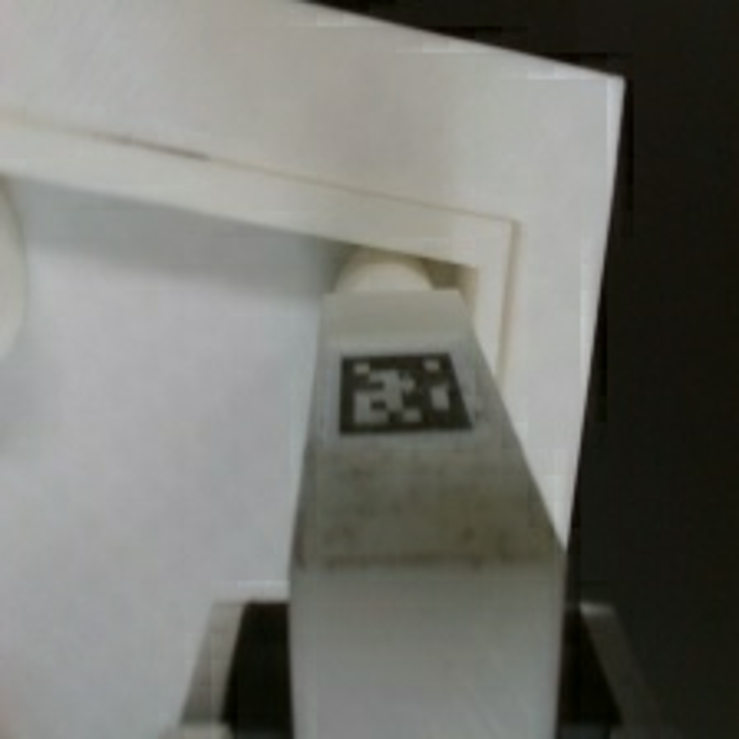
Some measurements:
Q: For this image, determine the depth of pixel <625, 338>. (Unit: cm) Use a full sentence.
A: The camera is separated from pixel <625, 338> by 15.4 cm.
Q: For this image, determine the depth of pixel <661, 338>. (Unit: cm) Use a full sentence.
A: The camera is separated from pixel <661, 338> by 15.5 cm.
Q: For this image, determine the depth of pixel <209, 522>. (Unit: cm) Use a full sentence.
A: The camera is separated from pixel <209, 522> by 15.6 cm.
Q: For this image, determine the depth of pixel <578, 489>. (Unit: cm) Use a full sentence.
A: The camera is separated from pixel <578, 489> by 16.2 cm.
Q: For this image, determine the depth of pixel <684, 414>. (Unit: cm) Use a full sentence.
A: The camera is separated from pixel <684, 414> by 15.9 cm.
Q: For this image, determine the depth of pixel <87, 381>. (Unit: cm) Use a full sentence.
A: The camera is separated from pixel <87, 381> by 14.7 cm.
